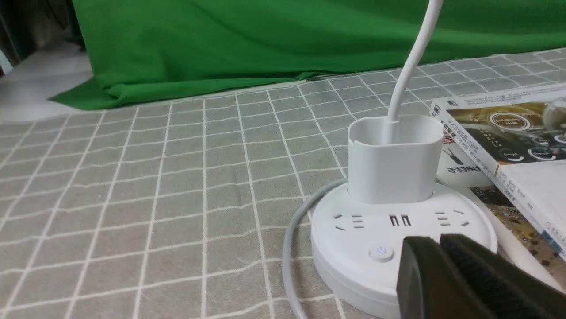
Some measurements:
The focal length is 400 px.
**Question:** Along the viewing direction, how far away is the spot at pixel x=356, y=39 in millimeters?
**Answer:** about 586 mm

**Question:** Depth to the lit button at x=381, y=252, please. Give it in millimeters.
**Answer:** about 269 mm

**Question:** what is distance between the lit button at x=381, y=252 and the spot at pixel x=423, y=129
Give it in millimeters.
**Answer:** about 105 mm

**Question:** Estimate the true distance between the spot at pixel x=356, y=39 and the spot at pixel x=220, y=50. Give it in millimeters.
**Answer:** about 201 mm

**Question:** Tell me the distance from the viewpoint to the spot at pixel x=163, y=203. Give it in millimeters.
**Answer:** about 382 mm

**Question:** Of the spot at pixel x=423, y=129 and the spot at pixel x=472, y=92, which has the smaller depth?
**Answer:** the spot at pixel x=423, y=129

